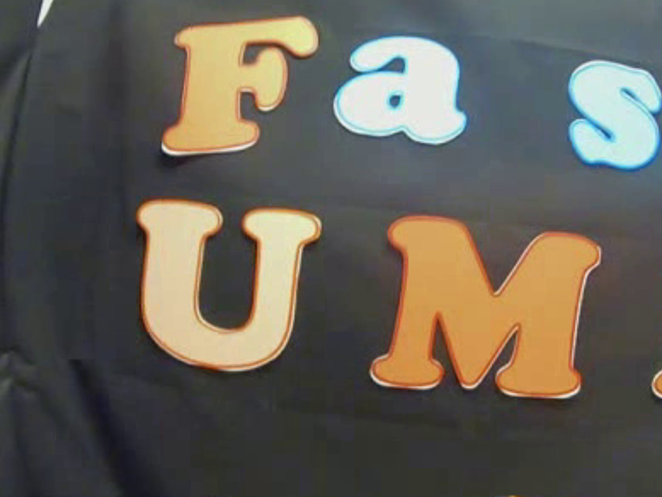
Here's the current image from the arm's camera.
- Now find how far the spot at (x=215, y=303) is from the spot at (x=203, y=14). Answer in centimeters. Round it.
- 78 cm
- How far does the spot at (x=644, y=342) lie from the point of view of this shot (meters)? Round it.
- 0.92 m
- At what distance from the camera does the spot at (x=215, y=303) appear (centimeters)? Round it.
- 104 cm
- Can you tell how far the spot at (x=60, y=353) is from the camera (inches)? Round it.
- 41 in
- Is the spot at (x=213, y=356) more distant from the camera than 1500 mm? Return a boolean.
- false
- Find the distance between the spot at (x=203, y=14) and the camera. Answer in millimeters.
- 1183 mm
